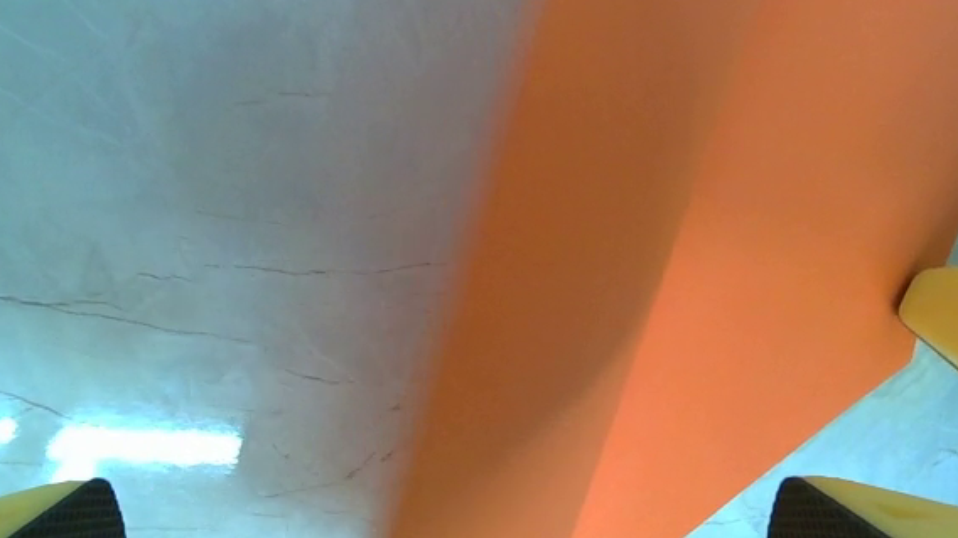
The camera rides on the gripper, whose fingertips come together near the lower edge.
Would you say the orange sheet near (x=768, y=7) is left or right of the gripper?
right
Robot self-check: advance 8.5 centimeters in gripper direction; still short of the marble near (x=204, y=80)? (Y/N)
N
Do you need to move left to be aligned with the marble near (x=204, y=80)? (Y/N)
Y
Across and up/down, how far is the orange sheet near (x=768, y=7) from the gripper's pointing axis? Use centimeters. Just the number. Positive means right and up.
7.3, 5.9
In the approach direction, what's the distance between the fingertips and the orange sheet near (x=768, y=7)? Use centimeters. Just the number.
8.8
